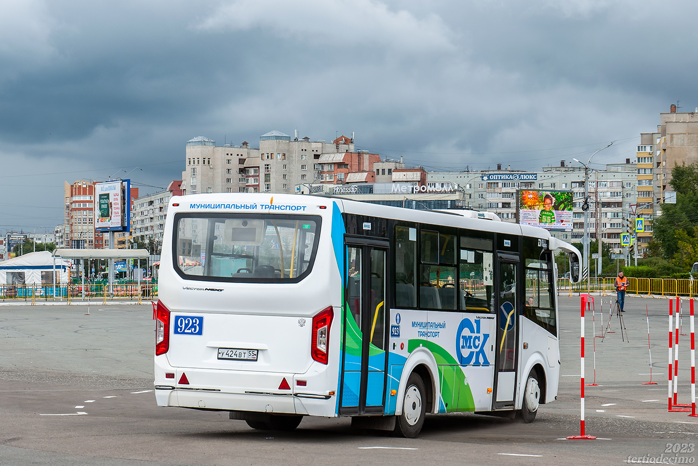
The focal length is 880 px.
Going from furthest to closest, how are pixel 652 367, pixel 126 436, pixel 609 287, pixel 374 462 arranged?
pixel 609 287
pixel 652 367
pixel 126 436
pixel 374 462

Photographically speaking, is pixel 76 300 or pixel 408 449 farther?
pixel 76 300

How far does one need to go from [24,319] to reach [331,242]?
105 feet

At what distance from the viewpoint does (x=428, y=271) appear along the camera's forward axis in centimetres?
1059

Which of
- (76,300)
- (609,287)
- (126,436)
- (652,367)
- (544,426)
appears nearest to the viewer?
(126,436)

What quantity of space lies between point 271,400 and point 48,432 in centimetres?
262

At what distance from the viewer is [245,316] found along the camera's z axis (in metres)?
9.19

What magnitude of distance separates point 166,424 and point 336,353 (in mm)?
3233

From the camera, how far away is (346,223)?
30.8 ft

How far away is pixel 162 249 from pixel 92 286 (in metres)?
60.8

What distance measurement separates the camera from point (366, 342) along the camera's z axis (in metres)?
9.45

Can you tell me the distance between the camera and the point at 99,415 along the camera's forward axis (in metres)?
11.6

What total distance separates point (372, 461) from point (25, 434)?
3913 millimetres

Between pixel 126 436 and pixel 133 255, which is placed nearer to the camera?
pixel 126 436

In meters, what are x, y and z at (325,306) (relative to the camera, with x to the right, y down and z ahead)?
(-0.24, 0.75, 8.96)

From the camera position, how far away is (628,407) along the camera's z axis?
14.2m

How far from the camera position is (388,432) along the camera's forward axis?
1038 cm

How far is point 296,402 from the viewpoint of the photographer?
8945 millimetres

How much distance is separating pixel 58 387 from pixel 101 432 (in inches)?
243

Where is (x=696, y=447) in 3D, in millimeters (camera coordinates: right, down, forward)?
(3755, 2312, 9477)

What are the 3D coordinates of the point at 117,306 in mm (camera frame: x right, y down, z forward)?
(-14027, 4456, 53188)

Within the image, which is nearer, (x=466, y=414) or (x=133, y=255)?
(x=466, y=414)

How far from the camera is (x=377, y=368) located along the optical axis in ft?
31.5
